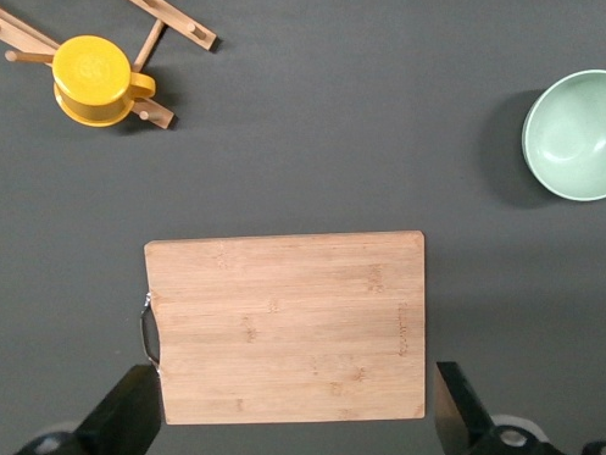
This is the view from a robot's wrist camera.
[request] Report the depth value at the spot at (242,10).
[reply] 52.1 cm
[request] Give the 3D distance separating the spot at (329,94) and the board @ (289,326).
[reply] 27.8 cm
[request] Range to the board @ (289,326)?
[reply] 57.8 cm
